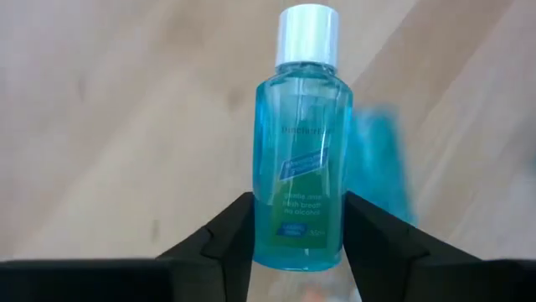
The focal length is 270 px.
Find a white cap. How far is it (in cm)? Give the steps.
Location: (307, 36)
Edges: (278, 34), (337, 36)
Span in the image = √((337 − 278)² + (36 − 34)²) = 59 px
Real span ≈ 2.1 cm
Distance = focal length × real span ÷ span in the image = 270 × 2.1 ÷ 59 = 9.6 cm
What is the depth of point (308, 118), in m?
0.086
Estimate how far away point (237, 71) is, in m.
0.170
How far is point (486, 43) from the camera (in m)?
0.172
